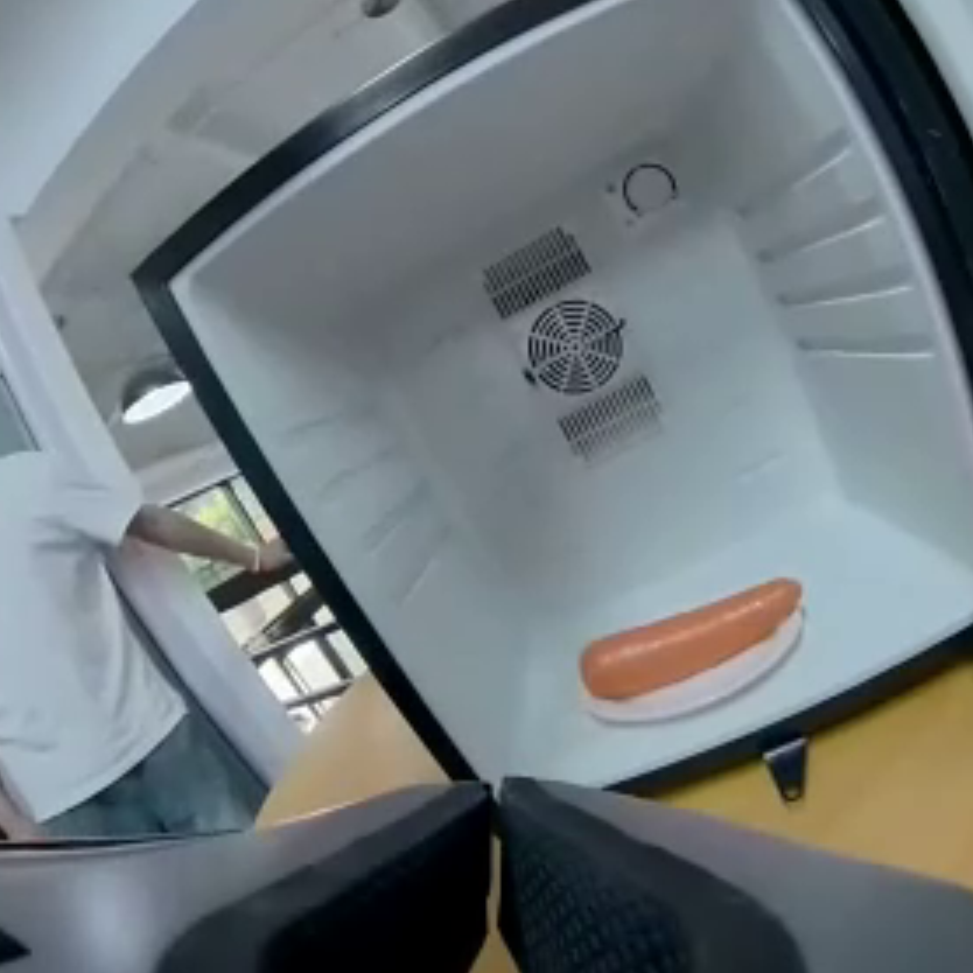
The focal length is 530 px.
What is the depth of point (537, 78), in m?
0.24
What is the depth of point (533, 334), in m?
0.46
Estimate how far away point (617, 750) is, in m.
0.36
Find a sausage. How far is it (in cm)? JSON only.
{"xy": [635, 663], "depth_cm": 38.2}
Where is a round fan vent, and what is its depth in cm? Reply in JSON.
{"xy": [572, 337], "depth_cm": 46.0}
